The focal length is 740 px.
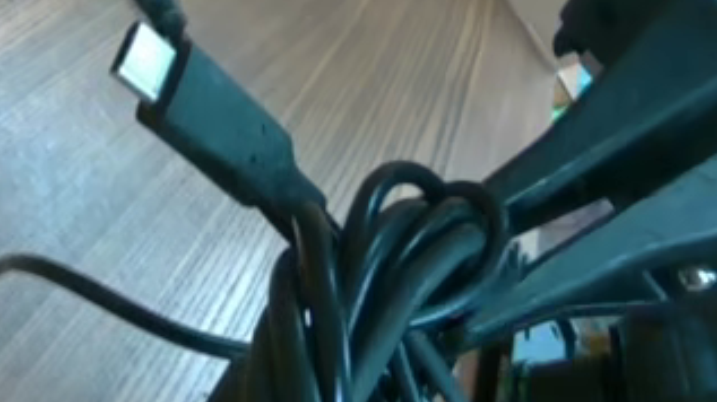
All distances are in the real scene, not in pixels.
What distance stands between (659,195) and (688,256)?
0.012m

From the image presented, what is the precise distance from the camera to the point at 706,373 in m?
0.413

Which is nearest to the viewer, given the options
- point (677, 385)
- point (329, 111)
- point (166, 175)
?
point (166, 175)

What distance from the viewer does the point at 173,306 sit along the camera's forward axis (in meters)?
0.318

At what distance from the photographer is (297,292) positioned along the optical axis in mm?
91

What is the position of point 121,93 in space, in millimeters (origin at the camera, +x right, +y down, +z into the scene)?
(-110, -50, 330)

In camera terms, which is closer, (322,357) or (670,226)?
(322,357)

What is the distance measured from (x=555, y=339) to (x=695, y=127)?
422mm

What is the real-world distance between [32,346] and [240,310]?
10.9cm

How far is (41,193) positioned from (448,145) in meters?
0.378

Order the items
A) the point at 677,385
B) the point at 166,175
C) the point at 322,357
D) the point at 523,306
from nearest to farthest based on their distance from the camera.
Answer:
the point at 322,357 → the point at 523,306 → the point at 166,175 → the point at 677,385

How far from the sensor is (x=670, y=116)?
0.450 ft

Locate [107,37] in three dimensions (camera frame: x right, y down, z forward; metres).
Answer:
(-0.119, -0.077, 0.334)

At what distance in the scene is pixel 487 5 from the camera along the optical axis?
80.4 cm

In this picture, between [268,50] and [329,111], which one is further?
[329,111]

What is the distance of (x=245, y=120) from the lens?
0.386ft

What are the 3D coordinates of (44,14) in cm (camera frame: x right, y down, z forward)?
(-13.9, -8.2, 30.8)

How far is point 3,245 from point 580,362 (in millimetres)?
353

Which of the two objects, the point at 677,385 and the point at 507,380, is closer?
the point at 677,385

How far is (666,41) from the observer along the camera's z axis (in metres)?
0.140

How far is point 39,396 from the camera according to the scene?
0.844 feet

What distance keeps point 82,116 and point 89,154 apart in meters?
0.018

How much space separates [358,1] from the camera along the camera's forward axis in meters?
0.558
